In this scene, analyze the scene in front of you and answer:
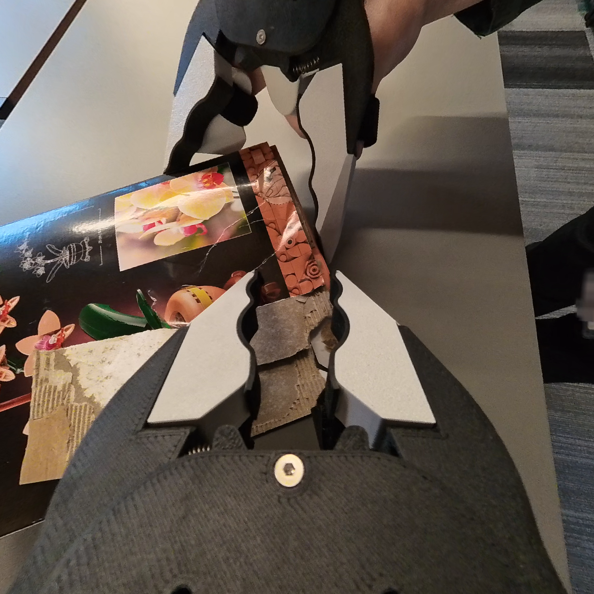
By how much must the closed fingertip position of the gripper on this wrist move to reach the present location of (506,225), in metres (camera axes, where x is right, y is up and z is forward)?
(0.185, 0.049, 0.066)

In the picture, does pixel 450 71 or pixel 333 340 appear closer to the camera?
pixel 333 340

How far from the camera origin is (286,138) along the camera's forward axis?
0.884ft

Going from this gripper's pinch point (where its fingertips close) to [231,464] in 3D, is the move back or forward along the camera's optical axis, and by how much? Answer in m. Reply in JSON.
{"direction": "back", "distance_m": 0.102}

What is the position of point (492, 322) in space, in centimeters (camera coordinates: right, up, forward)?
(15.2, -2.0, 19.4)

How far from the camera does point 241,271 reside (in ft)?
0.51

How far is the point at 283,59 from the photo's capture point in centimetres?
13.3

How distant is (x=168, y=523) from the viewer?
43mm

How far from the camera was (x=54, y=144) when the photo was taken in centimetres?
29.1

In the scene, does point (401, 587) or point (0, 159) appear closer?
point (401, 587)

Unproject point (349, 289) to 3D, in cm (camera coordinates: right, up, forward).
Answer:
(2.4, 0.4, 11.5)

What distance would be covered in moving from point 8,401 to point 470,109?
17.44 inches

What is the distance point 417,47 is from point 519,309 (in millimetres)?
329

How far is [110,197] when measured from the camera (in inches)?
6.97

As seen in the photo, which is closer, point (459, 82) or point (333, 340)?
point (333, 340)

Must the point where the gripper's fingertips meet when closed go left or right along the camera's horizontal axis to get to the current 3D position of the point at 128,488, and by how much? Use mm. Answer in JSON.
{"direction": "left", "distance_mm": 34}

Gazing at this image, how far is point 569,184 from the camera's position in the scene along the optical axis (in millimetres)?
1068

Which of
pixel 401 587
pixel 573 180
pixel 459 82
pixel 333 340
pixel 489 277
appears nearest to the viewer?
pixel 401 587

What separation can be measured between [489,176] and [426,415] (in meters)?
0.27

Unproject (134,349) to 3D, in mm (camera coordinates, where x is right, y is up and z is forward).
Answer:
(-90, -29, 138)

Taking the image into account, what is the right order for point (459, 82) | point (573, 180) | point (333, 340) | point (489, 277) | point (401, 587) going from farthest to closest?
1. point (573, 180)
2. point (459, 82)
3. point (489, 277)
4. point (333, 340)
5. point (401, 587)

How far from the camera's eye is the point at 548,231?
1.01 metres

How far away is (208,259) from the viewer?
0.513 feet

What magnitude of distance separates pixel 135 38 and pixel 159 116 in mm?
167

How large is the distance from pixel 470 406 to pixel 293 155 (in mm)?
269

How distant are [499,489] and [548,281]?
1.926 feet

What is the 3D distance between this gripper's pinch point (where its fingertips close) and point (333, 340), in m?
0.05
